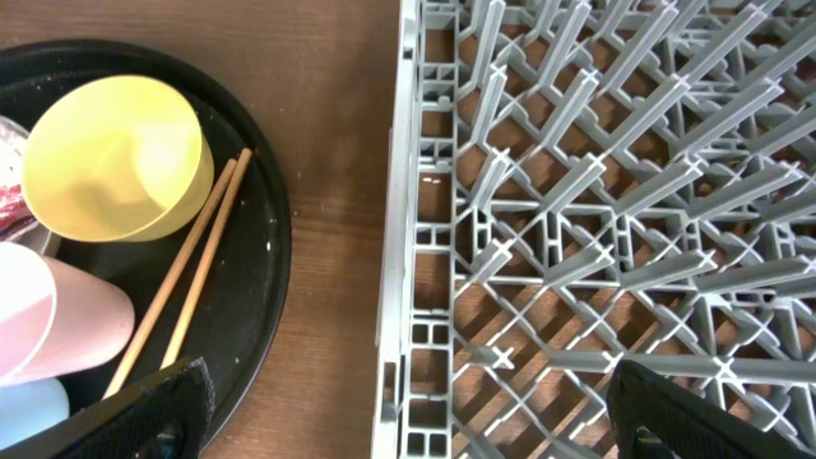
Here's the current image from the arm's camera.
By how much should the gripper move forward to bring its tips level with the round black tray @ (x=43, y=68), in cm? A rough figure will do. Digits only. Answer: 29
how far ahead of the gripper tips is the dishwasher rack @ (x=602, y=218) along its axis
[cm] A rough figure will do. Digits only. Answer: 21
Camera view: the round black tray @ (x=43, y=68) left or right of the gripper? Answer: left
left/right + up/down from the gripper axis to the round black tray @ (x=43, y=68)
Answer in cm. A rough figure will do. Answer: 30 left, 5 up
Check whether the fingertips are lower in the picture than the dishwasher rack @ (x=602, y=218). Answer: yes
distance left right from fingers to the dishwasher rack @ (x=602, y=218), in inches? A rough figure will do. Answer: 6 right
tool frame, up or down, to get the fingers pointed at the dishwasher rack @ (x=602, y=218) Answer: down
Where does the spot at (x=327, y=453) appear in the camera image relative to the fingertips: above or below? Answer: below
